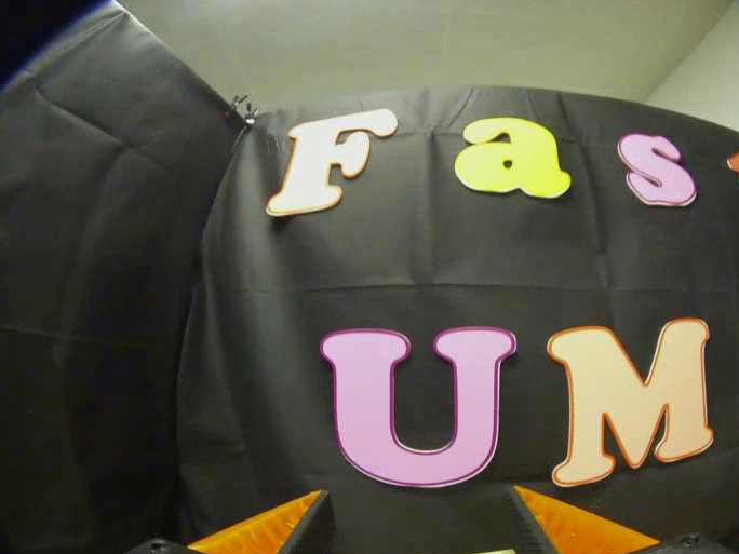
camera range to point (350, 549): 40 cm
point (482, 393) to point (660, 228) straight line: 47 cm
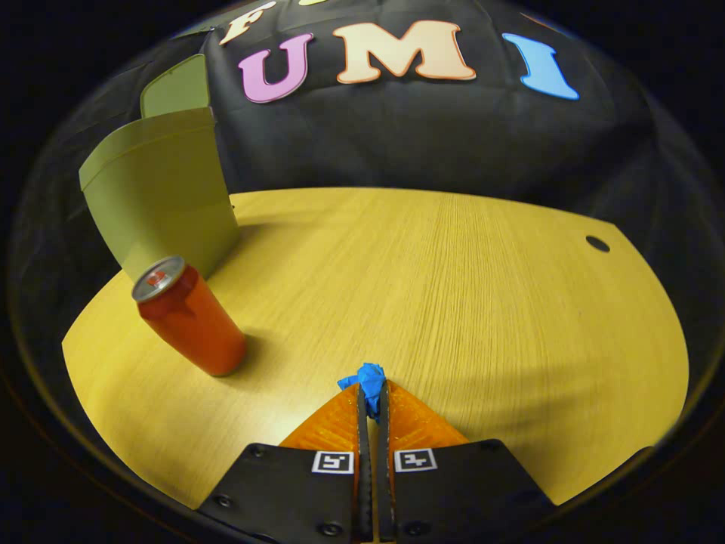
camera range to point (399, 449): 7 cm
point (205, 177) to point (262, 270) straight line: 19 cm
